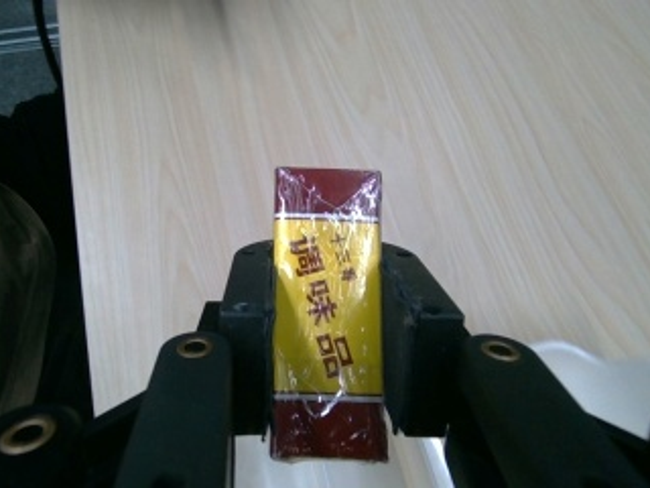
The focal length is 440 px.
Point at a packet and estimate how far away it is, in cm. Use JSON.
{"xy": [328, 360], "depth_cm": 8.8}
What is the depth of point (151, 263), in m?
0.311
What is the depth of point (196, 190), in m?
0.333
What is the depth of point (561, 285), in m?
0.315
